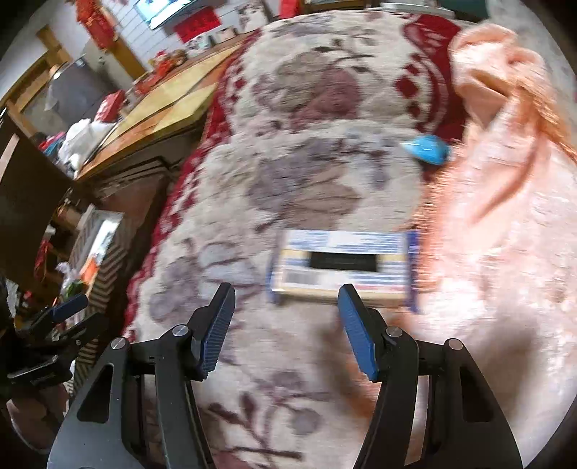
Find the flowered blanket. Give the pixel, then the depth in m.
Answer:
(289,188), 0.239 m

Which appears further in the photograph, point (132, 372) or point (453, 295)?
point (453, 295)

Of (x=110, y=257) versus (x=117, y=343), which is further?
(x=110, y=257)

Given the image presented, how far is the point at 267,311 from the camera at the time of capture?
18.2 cm

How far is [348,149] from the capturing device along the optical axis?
23.6cm

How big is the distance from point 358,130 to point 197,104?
1.281ft

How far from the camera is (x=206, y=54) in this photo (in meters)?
1.153

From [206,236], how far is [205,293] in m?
0.068

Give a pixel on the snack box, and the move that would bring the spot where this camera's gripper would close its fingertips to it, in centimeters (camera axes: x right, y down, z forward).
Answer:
(343,265), offset (4.2, -1.4, 3.7)

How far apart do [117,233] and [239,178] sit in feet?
0.657

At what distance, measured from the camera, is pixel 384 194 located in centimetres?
20.9

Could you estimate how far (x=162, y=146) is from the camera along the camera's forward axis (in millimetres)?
562

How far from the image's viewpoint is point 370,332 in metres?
0.077

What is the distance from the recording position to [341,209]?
213 millimetres

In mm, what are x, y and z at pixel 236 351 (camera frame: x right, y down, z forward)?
(-39, 91, 155)

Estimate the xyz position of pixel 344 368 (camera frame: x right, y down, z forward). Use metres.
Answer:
(0.041, 0.094, 0.135)

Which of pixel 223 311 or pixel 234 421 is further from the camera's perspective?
pixel 234 421

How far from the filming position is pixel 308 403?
13.8cm

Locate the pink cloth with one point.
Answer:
(505, 235)

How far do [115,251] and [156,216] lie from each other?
0.093 metres
